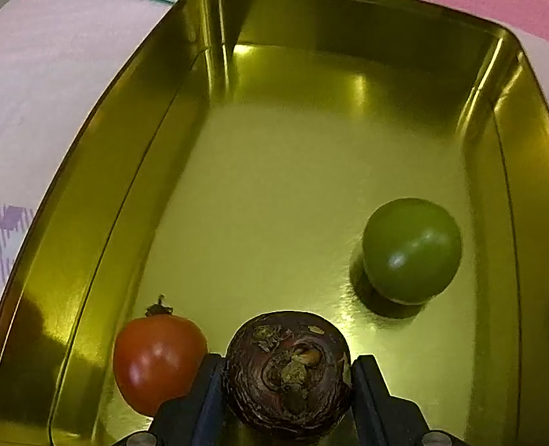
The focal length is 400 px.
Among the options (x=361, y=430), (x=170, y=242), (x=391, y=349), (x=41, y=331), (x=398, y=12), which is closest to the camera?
(x=361, y=430)

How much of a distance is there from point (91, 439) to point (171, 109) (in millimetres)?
155

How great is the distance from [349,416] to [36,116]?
228 mm

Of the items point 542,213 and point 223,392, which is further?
point 542,213

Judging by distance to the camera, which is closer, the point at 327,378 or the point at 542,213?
the point at 327,378

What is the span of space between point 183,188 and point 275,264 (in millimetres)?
54

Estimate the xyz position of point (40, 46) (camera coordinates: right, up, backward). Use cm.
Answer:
(-18.0, 14.1, -25.1)

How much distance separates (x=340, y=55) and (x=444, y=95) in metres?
0.064

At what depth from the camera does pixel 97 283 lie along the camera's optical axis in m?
0.147

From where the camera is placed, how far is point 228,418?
123mm

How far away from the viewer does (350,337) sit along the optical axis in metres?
0.138

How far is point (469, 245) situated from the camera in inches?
6.17

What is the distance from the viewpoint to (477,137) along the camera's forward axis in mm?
190

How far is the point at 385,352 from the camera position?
135 mm

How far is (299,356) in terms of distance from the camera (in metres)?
0.104

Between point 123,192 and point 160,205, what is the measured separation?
1.8 cm

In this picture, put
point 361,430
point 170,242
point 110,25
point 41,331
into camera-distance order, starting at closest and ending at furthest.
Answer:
point 361,430, point 41,331, point 170,242, point 110,25

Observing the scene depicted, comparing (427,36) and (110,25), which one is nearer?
(427,36)

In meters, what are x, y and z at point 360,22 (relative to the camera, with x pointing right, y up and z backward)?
(0.045, 0.111, -0.197)

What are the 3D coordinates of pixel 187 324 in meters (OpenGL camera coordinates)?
(-0.027, -0.031, -0.120)

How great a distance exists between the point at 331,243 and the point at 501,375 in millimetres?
85

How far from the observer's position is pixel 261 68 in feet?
0.700

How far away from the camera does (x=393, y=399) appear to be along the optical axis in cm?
8.9
